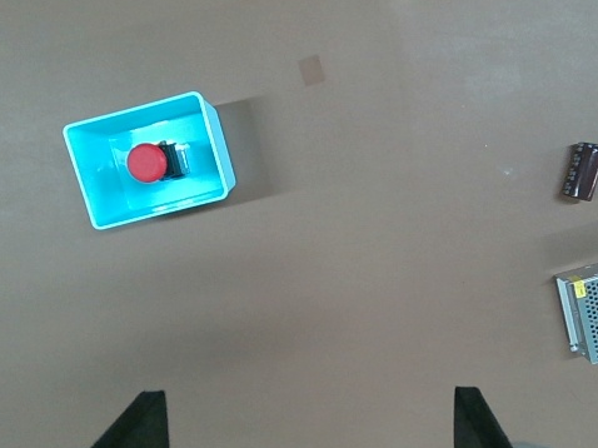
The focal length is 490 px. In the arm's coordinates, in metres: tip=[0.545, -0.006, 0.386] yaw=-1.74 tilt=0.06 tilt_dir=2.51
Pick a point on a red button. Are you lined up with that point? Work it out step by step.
Red button: at (146, 162)
Going straight down, the gripper lands at: (345, 221)
Offset right in the image ~ -0.189 m
Offset up in the image ~ 0.074 m
Image right, in the arm's axes = (cos(yaw), sin(yaw)) = (cos(-1.74), sin(-1.74)) = (-0.168, -0.986)
Image up, in the arm's axes = (-sin(yaw), cos(yaw)) = (0.986, -0.168)
Move = offset right * image right + offset up * image up = -0.189 * (-0.168, -0.986) + 0.074 * (0.986, -0.168) = (0.105, 0.174) m
Goal = tip + move = (0.545, -0.006) + (0.105, 0.174) = (0.650, 0.168) m
Length of the move = sqrt(0.105**2 + 0.174**2) = 0.203 m
Lined up (within 0.02 m)? 0.203 >= 0.02, so no
